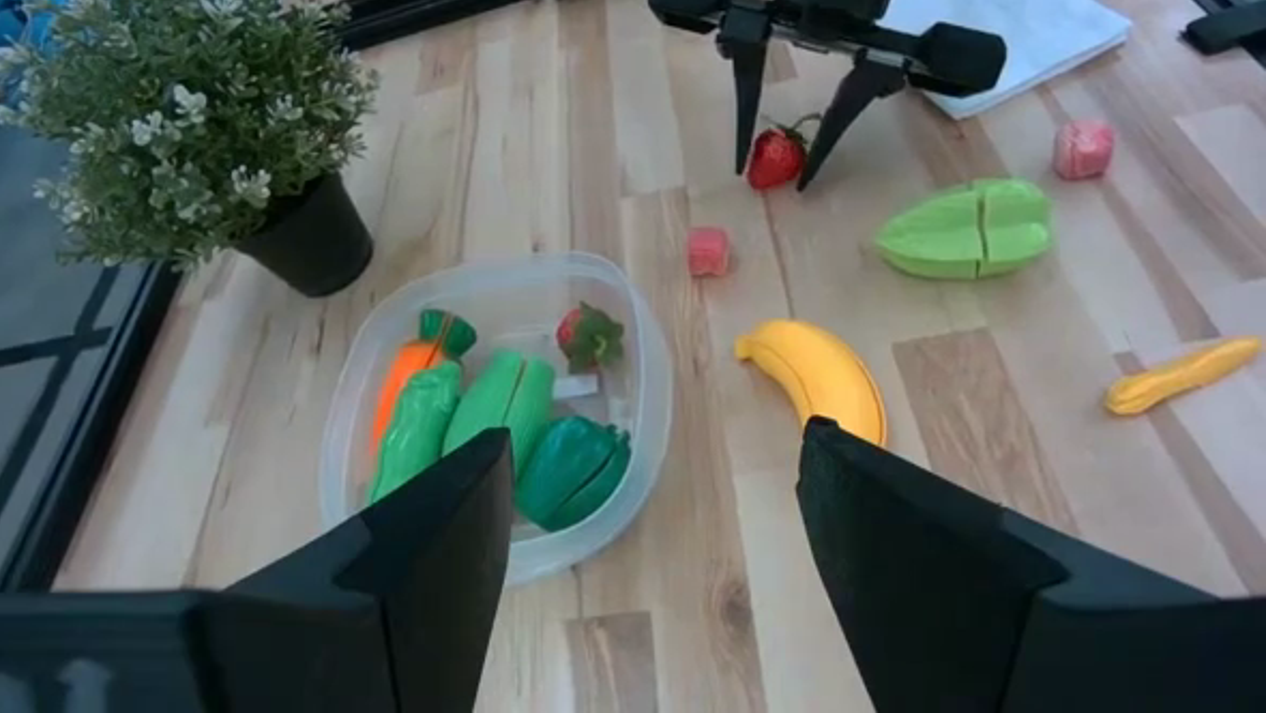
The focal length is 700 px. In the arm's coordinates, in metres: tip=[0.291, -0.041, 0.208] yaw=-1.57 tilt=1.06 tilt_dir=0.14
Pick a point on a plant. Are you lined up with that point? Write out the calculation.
Plant: pixel (196, 86)
Going straight down, the gripper lands: below the image
Error right in the image ≈ -0.220 m
Error up in the image ≈ 0.259 m
Image right, in the arm's axes = (cos(yaw), sin(yaw)) = (cos(-1.57), sin(-1.57)) = (0.001, -1.000)
Image up, in the arm's axes = (-sin(yaw), cos(yaw)) = (1.000, 0.001)
Move = error right × image right + error up × image up = -0.220 × (0.001, -1.000) + 0.259 × (1.000, 0.001) = (0.259, 0.220) m
New position = tip + move = (0.291, -0.041) + (0.259, 0.220) = (0.550, 0.179) m
Length of the move = √(0.259² + 0.220²) = 0.340 m
Lined up (within 0.02 m)? 0.340 ≥ 0.02, so no
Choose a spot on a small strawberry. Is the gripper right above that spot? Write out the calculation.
Small strawberry: pixel (586, 333)
Going straight down, the gripper lands: below the image
Error right in the image ≈ -0.055 m
Error up in the image ≈ 0.174 m
Image right, in the arm's axes = (cos(yaw), sin(yaw)) = (cos(-1.57), sin(-1.57)) = (0.001, -1.000)
Image up, in the arm's axes = (-sin(yaw), cos(yaw)) = (1.000, 0.001)
Move = error right × image right + error up × image up = -0.055 × (0.001, -1.000) + 0.174 × (1.000, 0.001) = (0.174, 0.055) m
New position = tip + move = (0.291, -0.041) + (0.174, 0.055) = (0.465, 0.014) m
Length of the move = √(0.174² + 0.055²) = 0.182 m
Lined up (within 0.02 m)? 0.182 ≥ 0.02, so no
